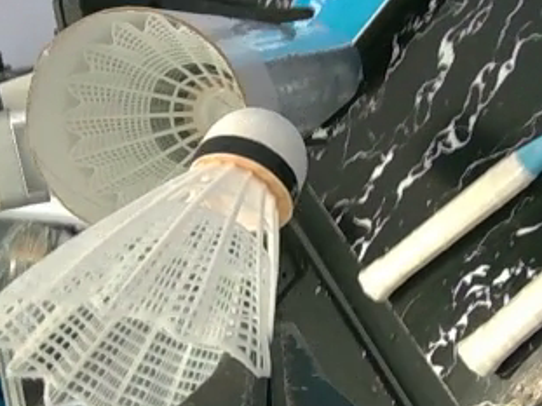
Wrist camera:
measured depth of point (x=18, y=42)	0.808 m
greater camera distance (point (x=487, y=208), point (x=319, y=279))	point (x=319, y=279)
range point (x=417, y=157) to point (x=396, y=166)	0.022 m
depth order point (x=387, y=372) vs point (x=304, y=270) - farther	point (x=304, y=270)
